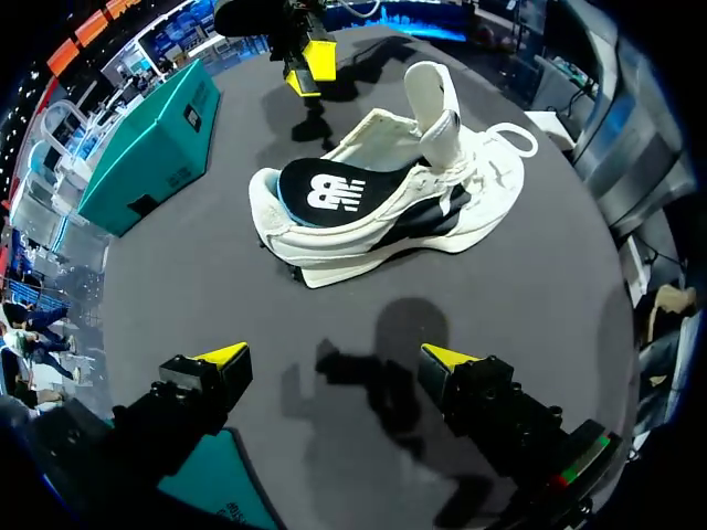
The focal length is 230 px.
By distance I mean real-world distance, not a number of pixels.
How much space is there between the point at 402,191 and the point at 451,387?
0.11m

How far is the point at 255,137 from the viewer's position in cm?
33.9

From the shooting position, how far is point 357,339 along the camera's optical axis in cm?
21.6

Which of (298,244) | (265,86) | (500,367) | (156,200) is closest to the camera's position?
(500,367)

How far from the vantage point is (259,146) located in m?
0.33

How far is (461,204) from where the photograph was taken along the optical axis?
179 millimetres

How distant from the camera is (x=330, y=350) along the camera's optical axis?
0.22 meters

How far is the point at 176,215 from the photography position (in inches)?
12.42

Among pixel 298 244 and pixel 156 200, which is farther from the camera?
pixel 156 200

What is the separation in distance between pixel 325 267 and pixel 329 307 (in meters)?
0.04

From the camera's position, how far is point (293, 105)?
0.36m

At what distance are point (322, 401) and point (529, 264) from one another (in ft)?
0.88

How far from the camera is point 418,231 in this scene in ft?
0.60

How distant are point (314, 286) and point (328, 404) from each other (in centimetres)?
12.1

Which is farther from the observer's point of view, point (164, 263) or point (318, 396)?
point (164, 263)

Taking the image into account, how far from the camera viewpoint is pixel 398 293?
0.733 ft

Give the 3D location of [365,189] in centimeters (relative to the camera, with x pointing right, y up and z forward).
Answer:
(1.5, 6.1, 18.4)

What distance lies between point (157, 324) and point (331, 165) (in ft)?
1.09

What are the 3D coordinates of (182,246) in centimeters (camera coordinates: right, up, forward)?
(-24.7, 2.7, 29.0)

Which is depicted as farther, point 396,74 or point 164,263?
point 396,74

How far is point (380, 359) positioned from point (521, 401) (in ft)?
0.55

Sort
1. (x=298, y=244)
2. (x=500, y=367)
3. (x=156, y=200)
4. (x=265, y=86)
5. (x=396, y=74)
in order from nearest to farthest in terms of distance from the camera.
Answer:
(x=500, y=367) → (x=298, y=244) → (x=156, y=200) → (x=396, y=74) → (x=265, y=86)

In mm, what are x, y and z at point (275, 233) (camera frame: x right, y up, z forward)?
(-49, 21, 156)
